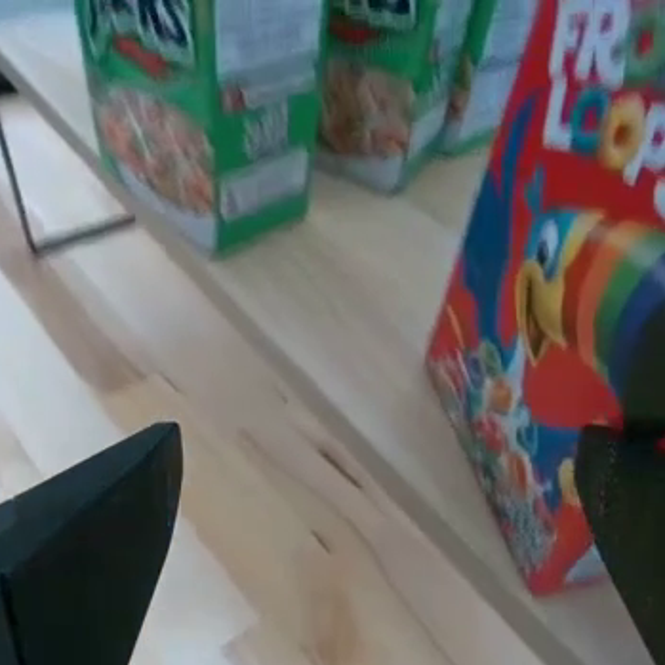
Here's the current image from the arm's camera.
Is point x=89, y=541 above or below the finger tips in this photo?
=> below
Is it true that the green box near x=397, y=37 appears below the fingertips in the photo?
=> no
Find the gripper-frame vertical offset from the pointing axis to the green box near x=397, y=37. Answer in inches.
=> up: 3.2 inches
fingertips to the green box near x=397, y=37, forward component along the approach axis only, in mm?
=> 135 millimeters
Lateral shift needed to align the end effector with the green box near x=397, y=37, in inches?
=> right: 0.5 inches
